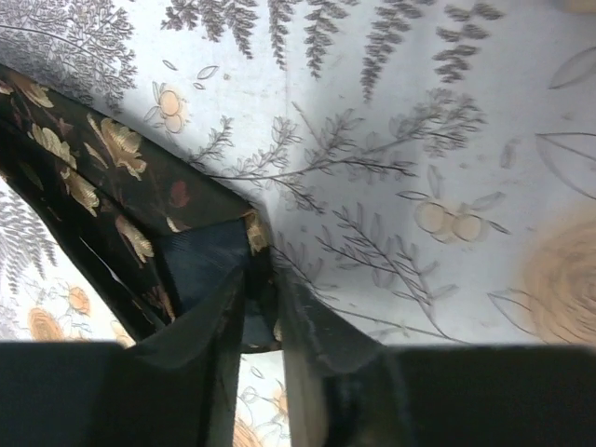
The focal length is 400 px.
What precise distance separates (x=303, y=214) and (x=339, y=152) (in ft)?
0.084

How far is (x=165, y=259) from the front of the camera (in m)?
0.168

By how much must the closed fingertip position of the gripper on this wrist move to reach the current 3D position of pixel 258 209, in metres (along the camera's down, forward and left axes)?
(-0.025, 0.001, 0.002)

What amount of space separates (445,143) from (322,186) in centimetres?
4.0

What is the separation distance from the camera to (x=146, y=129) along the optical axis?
0.164 m

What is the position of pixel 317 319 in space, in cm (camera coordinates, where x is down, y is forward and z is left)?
(2.3, 9.5, -0.4)

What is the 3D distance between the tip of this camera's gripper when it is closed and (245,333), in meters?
0.030

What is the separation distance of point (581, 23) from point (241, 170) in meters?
0.103

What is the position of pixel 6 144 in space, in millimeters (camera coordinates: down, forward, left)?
(-39, 188, 144)

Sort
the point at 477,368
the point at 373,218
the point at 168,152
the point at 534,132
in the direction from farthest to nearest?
the point at 168,152 > the point at 373,218 > the point at 534,132 > the point at 477,368

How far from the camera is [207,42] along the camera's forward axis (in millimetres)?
140

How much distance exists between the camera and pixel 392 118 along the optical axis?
4.75 inches

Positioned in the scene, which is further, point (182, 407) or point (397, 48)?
point (397, 48)

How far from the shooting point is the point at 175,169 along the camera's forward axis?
6.04 inches

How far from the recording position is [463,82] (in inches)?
4.35

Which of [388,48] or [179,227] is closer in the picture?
[388,48]

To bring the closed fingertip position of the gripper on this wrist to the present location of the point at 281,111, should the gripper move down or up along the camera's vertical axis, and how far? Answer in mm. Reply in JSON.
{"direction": "up", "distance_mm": 58}

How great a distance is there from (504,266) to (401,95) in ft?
0.186

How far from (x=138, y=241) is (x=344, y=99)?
104mm

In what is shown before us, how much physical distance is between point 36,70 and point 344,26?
0.509 feet

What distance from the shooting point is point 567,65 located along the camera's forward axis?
0.329 ft

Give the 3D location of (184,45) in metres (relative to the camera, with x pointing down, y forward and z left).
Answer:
(-0.065, 0.145, 0.041)

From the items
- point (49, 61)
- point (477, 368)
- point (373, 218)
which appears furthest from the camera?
point (49, 61)

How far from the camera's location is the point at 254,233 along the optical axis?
0.147m

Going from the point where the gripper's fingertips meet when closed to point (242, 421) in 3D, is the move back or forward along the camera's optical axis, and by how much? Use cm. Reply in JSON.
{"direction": "forward", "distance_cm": 3.8}

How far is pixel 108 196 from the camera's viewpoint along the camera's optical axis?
0.171 m

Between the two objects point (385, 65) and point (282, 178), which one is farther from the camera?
point (282, 178)
